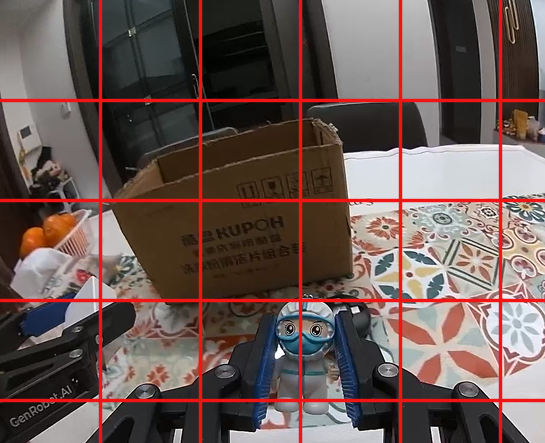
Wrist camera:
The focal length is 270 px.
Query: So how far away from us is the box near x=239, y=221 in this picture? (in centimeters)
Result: approx. 24.3 centimeters
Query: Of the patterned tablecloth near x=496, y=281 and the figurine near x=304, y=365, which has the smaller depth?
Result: the figurine
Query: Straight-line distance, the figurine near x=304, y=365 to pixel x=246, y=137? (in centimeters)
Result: approx. 30.0 centimeters
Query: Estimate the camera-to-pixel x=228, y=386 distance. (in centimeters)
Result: approx. 6.6 centimeters
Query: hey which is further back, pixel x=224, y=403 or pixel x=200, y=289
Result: pixel x=200, y=289
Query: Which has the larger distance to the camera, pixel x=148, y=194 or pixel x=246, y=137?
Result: pixel x=246, y=137
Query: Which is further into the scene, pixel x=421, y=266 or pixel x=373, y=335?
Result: pixel x=421, y=266
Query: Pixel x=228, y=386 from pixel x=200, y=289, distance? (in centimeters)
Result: approx. 23.5 centimeters
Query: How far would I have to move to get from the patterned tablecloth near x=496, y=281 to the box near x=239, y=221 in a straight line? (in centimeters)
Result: approx. 28.0 centimeters
